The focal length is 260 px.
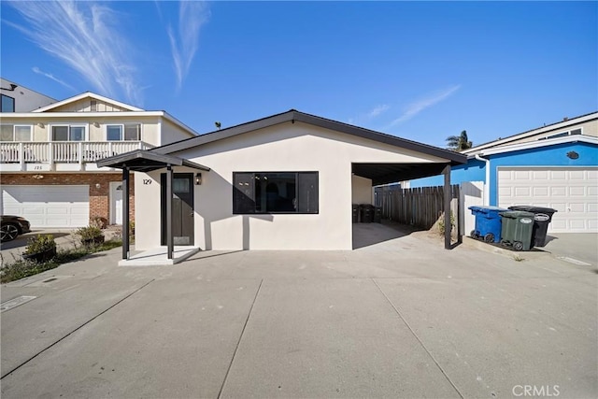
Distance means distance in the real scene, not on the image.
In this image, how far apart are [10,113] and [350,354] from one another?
19.8 meters

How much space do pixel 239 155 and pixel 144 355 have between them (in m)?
5.73

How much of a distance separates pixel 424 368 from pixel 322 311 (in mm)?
1490

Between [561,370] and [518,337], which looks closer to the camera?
[561,370]

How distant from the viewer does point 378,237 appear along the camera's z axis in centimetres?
963

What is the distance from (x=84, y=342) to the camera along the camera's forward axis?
9.73 ft

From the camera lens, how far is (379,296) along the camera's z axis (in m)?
4.22

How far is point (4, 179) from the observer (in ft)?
43.8

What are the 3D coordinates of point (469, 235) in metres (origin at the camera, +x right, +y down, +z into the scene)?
(6.14, 1.28, 9.23)

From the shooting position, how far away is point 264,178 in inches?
300

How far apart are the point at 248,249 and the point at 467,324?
5.67 m

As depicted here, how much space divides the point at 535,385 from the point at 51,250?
930 centimetres

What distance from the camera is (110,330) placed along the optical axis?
10.6 feet

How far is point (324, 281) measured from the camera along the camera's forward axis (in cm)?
495

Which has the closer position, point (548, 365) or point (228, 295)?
point (548, 365)

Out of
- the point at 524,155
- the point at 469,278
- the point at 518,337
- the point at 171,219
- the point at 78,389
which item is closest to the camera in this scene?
the point at 78,389

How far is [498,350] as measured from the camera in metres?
2.76

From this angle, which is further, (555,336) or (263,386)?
(555,336)

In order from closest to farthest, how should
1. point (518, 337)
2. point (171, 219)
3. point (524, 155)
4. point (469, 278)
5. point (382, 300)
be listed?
point (518, 337) < point (382, 300) < point (469, 278) < point (171, 219) < point (524, 155)

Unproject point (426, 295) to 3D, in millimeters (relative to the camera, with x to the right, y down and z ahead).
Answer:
(2111, 1593, 4246)

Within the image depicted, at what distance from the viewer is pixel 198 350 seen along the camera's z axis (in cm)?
278

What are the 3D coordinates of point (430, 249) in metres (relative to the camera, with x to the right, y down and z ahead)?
(3.90, 1.47, 7.62)

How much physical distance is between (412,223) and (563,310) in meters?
9.11
